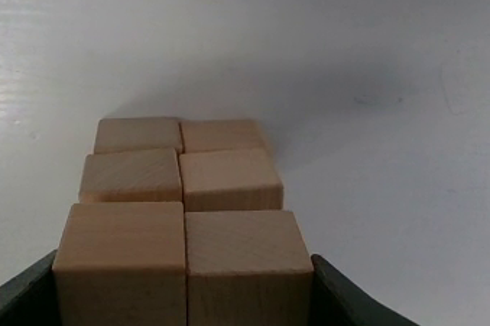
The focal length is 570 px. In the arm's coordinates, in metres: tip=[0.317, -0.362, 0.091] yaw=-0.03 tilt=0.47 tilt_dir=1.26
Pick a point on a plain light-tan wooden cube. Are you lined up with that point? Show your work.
Plain light-tan wooden cube: at (249, 264)
Where the gripper would land: (188, 259)
Offset right in the picture ≈ 0.013 m
Offset up in the picture ≈ 0.007 m
Picture right, in the arm's axes = (cos(yaw), sin(yaw)) = (cos(-0.03), sin(-0.03)) = (1.000, -0.030)
Picture up, in the arm's axes = (-sin(yaw), cos(yaw)) = (0.030, 1.000)
Move = offset right × picture right + offset up × picture up = 0.013 × (1.000, -0.030) + 0.007 × (0.030, 1.000) = (0.013, 0.007) m
Target = tip + move = (0.317, -0.362) + (0.013, 0.007) = (0.330, -0.355) m
Length of the move = √(0.013² + 0.007²) = 0.015 m
Lined up (within 0.02 m)? 0.015 < 0.02, so yes
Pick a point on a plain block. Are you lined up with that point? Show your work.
Plain block: at (223, 181)
Where the gripper would land: (188, 259)
Offset right in the picture ≈ 0.013 m
Offset up in the picture ≈ 0.011 m
Picture right, in the arm's axes = (cos(yaw), sin(yaw)) = (cos(-0.03), sin(-0.03)) = (1.000, -0.030)
Picture up, in the arm's axes = (-sin(yaw), cos(yaw)) = (0.030, 1.000)
Move = offset right × picture right + offset up × picture up = 0.013 × (1.000, -0.030) + 0.011 × (0.030, 1.000) = (0.013, 0.011) m
Target = tip + move = (0.317, -0.362) + (0.013, 0.011) = (0.330, -0.351) m
Length of the move = √(0.013² + 0.011²) = 0.017 m
Lined up (within 0.02 m)? 0.017 < 0.02, so yes
